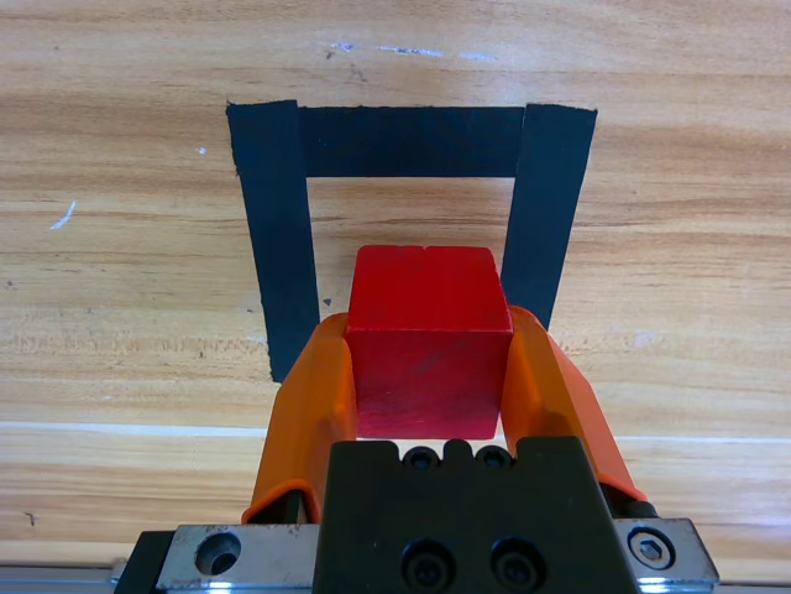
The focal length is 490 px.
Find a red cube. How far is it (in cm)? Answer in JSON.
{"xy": [429, 331], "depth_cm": 11.4}
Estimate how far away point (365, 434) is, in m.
0.134
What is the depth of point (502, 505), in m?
0.069
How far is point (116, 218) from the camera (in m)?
0.154
